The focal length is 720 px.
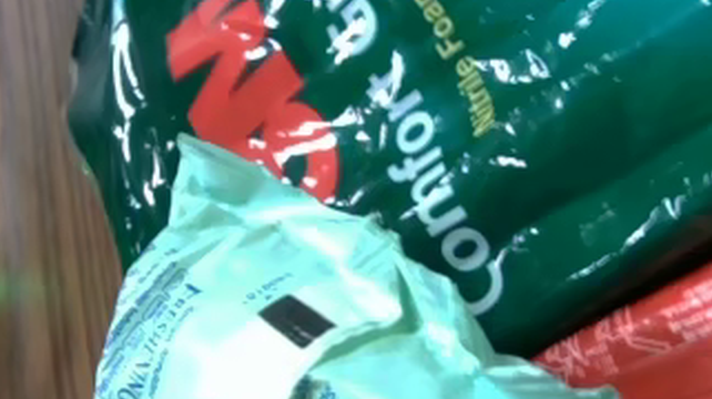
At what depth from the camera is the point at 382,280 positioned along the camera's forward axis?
89 millimetres

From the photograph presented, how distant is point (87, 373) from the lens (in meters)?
0.205

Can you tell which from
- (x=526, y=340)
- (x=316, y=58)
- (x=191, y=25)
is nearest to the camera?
(x=526, y=340)

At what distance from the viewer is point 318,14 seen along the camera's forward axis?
0.128 meters

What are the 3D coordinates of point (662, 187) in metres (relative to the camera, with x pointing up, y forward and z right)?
(0.001, 0.090, 0.038)

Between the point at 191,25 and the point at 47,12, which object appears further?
the point at 47,12

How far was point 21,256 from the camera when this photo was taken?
241mm

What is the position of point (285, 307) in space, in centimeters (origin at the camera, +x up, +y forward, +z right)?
(-1.3, 8.5, -0.9)

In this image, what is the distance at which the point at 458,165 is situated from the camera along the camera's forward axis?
4.21 inches

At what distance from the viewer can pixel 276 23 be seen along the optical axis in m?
0.136

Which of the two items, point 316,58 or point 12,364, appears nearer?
point 316,58

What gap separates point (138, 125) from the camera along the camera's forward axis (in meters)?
0.164

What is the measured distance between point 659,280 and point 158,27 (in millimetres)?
119

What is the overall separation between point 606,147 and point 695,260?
0.061ft

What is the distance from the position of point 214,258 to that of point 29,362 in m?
0.166

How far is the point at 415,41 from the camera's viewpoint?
11.3cm

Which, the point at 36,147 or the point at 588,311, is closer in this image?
the point at 588,311

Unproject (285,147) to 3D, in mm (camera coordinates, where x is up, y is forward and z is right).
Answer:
(9, 131, -13)

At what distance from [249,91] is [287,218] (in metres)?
0.045

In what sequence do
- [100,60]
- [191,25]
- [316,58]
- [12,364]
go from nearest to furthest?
[316,58], [191,25], [100,60], [12,364]

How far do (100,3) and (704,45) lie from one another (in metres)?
0.146

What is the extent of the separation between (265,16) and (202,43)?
0.063 feet

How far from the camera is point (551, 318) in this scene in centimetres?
9.9
